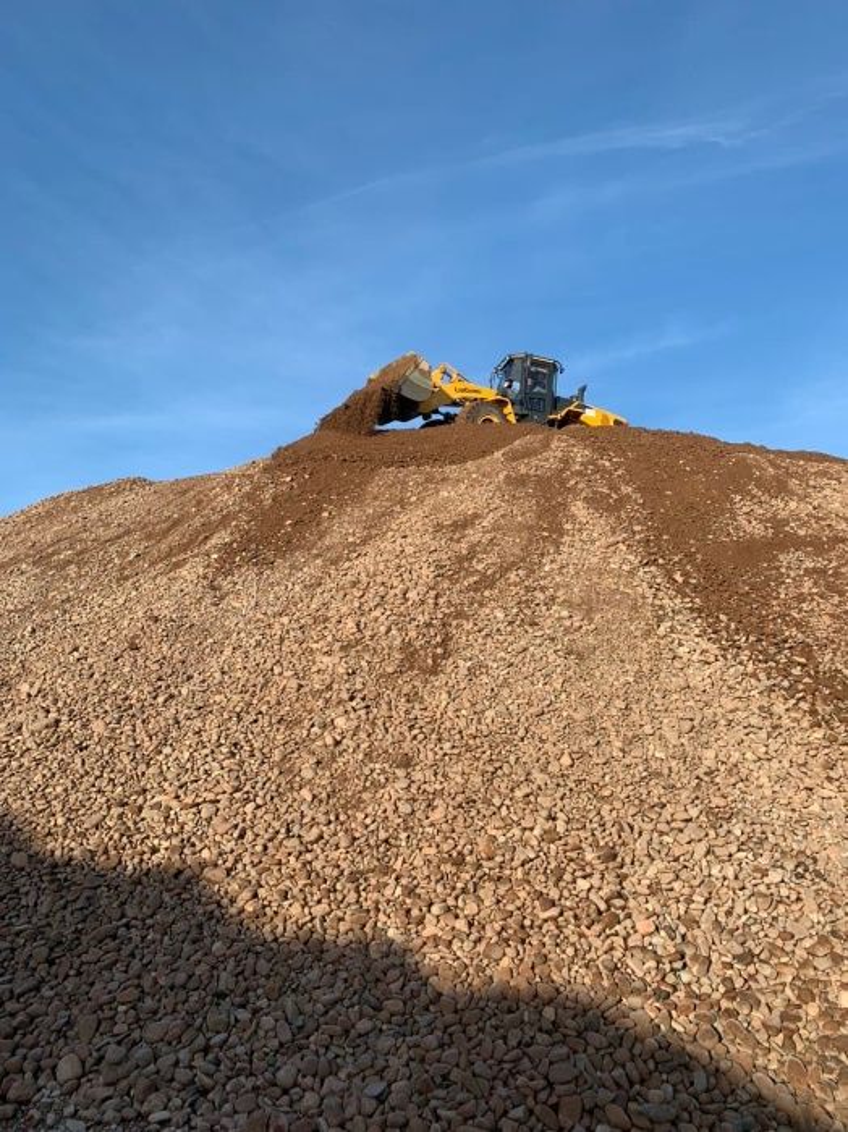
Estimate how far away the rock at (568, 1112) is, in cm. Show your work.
Opposite edges: (570, 1095), (570, 1129)
True span: about 17.8 cm
Apparent span = 1129 - 1095 = 34 px
Focal length: about 870 px
Distance = focal length * true span / apparent span = 870 * 17.8 / 34 = 455.5 cm
